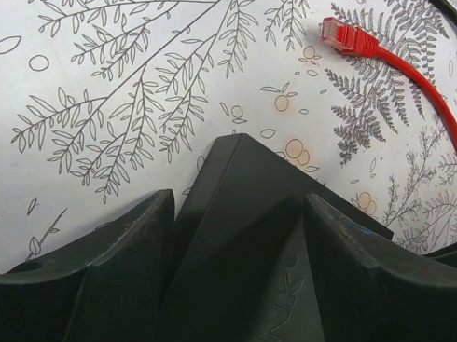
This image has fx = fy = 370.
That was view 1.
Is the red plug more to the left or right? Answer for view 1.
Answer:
Right
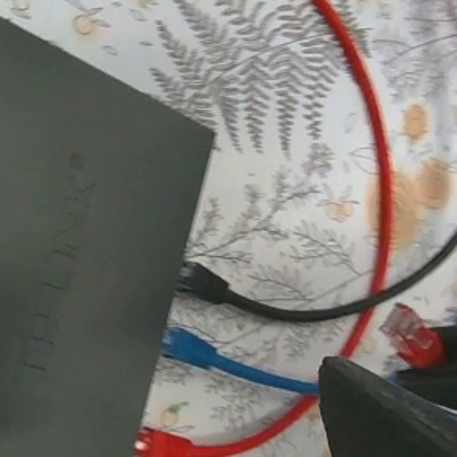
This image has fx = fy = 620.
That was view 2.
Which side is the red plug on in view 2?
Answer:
Right
